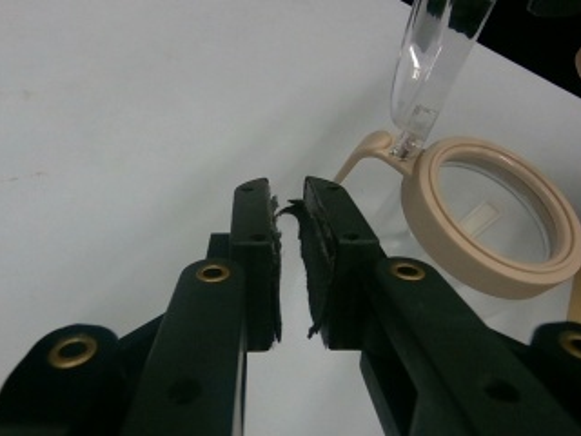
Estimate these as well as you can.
depth from camera for the surface at (189, 260)
Options: 8.7 in | 4.1 in
Answer: 8.7 in
am i right that the surface at (129, 233) is further from camera than the surface at (427, 237)
Options: No | Yes
Answer: Yes
I want to know how far the surface at (133, 258) is from the camera.
Options: 4.4 in | 8.3 in
Answer: 8.3 in
camera distance: the surface at (53, 188) less than the surface at (334, 278)?
Options: No | Yes
Answer: No
Depth estimate for the surface at (42, 307), please.
Options: 7.1 in | 2.2 in | 3.9 in
Answer: 7.1 in
Can you measure the surface at (189, 260) to the surface at (53, 188)?
Options: 6.4 in | 11.4 in | 20.2 in | 3.6 in
Answer: 3.6 in
